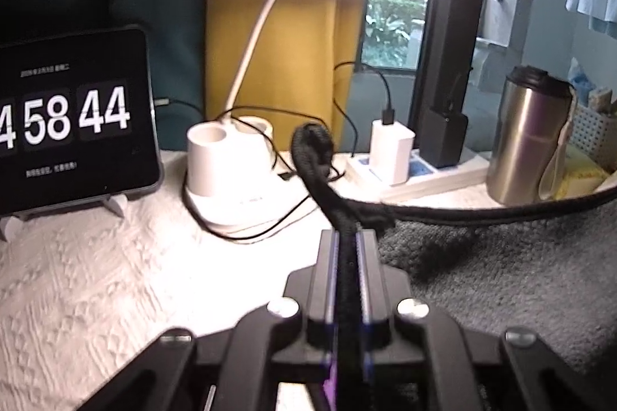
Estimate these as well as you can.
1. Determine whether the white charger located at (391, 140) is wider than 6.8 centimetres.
No.
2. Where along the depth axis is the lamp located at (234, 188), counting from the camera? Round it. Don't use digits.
Thirty-four centimetres.
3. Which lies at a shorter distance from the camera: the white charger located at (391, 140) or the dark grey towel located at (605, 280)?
The dark grey towel.
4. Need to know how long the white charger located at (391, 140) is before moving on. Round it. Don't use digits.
Seven centimetres.
